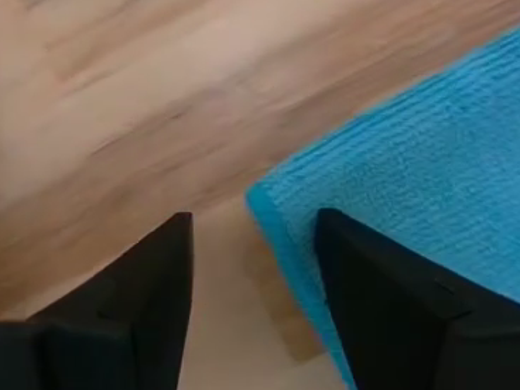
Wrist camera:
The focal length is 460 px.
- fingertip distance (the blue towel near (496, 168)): 59 millimetres.
